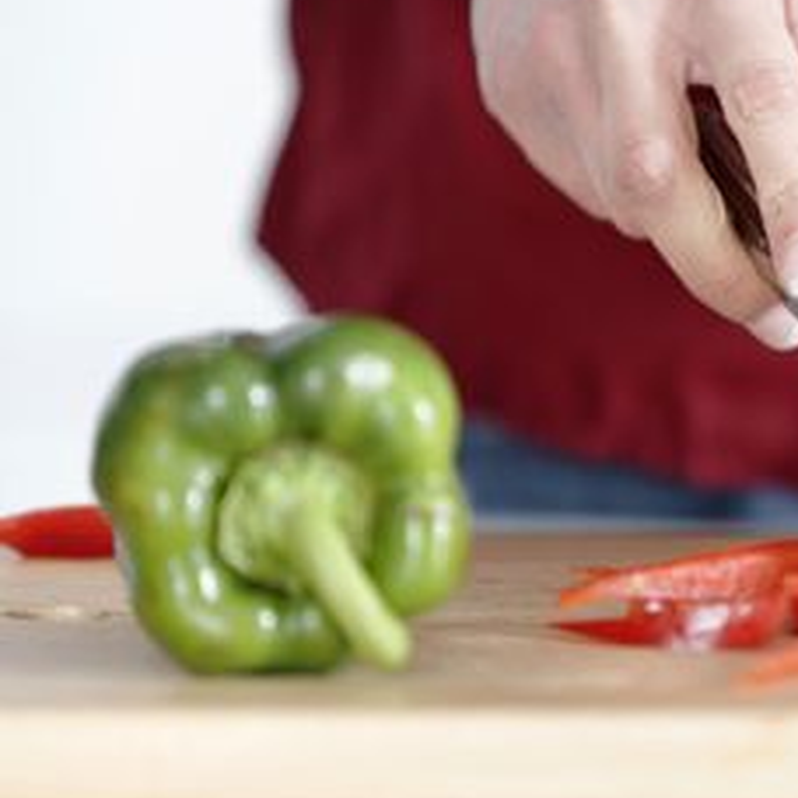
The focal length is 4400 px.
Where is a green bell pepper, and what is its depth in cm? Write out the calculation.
Pixel: (285, 495)
Edges: (117, 533), (453, 453)
Apparent size = sqrt((453 - 117)**2 + (533 - 453)**2) = 345 px
True size ~ 7.8 cm
Distance = focal length * true size / apparent size = 4400 * 7.8 / 345 = 99.5 cm
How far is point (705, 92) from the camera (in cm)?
110.9
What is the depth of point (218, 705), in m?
0.96
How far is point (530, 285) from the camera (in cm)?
135.8
